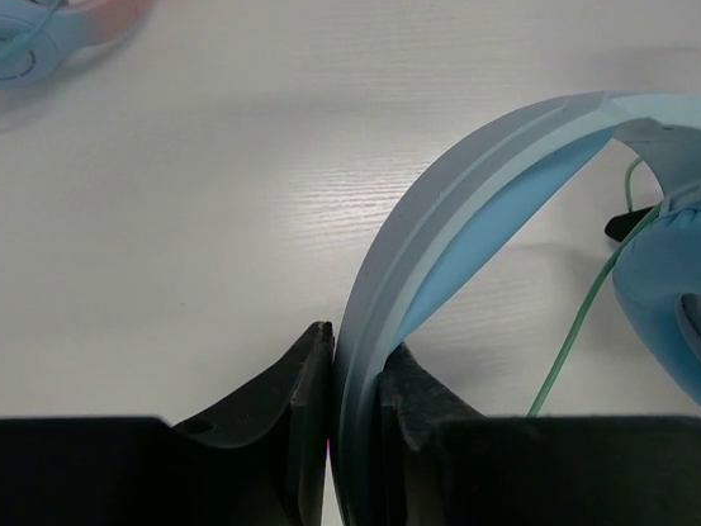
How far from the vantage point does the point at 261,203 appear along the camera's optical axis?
1.104 ft

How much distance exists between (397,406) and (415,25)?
14.01 inches

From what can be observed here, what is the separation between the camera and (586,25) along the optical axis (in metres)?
0.398

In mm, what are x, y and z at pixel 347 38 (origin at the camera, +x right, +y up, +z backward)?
(-2, 162, -364)

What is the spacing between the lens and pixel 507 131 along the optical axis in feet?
0.393

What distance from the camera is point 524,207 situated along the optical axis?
122mm

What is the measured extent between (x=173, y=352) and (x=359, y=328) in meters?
0.238

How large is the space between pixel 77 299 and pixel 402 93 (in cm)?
25.8

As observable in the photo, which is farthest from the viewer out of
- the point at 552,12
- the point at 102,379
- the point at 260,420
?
the point at 552,12

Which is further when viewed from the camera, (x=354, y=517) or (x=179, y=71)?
(x=179, y=71)

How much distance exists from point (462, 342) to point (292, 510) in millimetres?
284

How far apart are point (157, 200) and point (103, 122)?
0.203 feet

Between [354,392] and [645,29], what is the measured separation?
1.468 feet

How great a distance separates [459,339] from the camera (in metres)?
0.343

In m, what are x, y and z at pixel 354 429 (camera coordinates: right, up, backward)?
(0.001, -0.036, -0.107)

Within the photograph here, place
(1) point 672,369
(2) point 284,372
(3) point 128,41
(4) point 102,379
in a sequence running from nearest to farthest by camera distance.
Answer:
(2) point 284,372 < (1) point 672,369 < (4) point 102,379 < (3) point 128,41

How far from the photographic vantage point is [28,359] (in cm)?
30.1

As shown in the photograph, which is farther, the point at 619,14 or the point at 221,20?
the point at 619,14

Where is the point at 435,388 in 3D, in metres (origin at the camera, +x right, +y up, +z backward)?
(0.016, -0.024, -0.092)

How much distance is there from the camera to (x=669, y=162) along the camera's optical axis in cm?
15.1

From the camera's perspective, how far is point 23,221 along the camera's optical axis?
0.312 metres

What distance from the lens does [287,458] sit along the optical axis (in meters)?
0.071

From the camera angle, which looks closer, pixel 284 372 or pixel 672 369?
pixel 284 372
